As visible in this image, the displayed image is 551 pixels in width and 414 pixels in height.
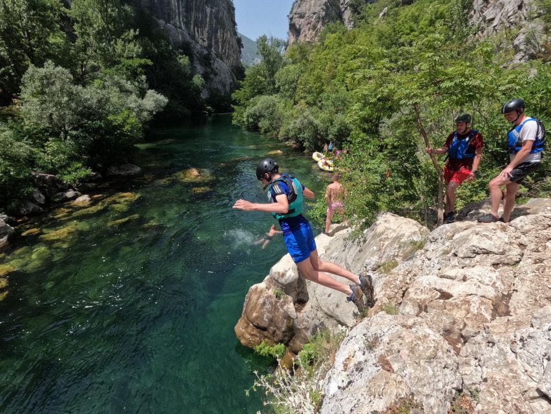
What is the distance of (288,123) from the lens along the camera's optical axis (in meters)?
31.2

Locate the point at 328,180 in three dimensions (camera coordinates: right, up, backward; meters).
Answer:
(3.74, 1.89, -19.08)

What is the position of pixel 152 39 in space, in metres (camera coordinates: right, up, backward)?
(-28.63, 38.95, -63.06)

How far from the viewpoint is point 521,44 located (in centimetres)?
1795

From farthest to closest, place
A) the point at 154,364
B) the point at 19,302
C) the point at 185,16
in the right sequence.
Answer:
the point at 185,16 > the point at 19,302 > the point at 154,364

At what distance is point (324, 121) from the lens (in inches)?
1005

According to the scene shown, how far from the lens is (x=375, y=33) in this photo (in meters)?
43.7

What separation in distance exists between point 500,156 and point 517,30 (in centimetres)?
1965

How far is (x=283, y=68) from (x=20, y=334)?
53474 millimetres

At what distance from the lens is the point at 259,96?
151ft

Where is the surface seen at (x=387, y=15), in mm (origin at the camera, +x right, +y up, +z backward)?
(23909, 40977, -57844)

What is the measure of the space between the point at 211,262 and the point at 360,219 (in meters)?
6.37

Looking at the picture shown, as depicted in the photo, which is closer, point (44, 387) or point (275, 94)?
point (44, 387)

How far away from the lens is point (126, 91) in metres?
30.5

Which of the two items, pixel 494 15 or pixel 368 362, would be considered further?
pixel 494 15

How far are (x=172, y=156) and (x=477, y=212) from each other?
26.5m

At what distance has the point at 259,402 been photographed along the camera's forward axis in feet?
19.6

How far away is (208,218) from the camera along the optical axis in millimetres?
14172

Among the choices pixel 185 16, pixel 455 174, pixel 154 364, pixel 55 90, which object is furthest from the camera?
pixel 185 16

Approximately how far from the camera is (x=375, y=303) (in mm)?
4355

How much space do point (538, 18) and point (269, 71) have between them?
136 ft

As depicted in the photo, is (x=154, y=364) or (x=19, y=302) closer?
(x=154, y=364)

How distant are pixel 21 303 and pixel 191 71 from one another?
77685 mm
